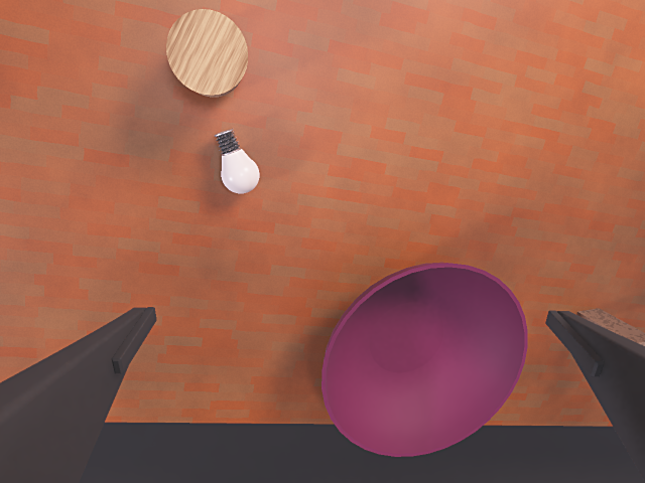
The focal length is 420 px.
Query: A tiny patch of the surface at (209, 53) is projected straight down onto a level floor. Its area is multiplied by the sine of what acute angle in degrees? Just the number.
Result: 90
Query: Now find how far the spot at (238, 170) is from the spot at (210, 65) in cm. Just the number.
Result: 6.8
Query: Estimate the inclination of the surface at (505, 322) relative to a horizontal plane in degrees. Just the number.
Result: 61
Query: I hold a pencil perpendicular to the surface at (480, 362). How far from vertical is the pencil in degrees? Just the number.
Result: 46
